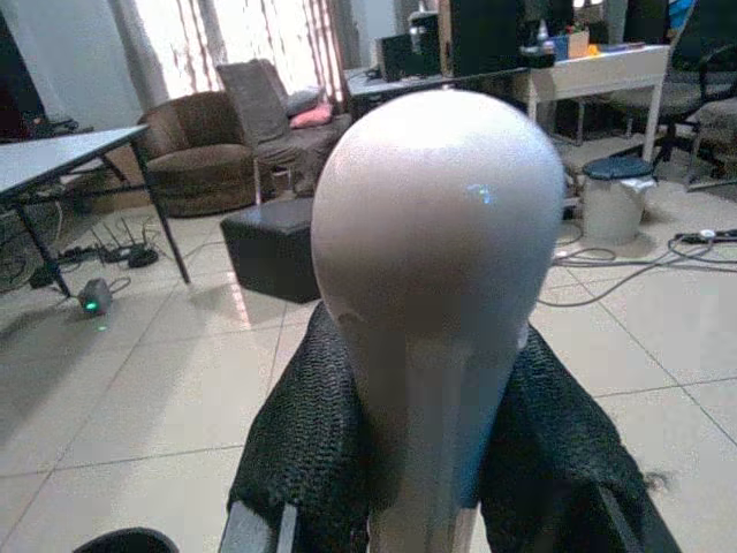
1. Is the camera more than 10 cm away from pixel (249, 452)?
no
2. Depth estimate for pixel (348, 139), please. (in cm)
I'd say 6.3 cm.
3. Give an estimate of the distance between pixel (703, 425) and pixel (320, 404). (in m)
My estimate is 1.250 m.
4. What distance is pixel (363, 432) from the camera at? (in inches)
It's roughly 2.5 in from the lens.
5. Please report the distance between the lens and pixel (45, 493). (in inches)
Approximately 43.4 in.
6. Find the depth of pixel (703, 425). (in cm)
Approximately 102.8 cm.
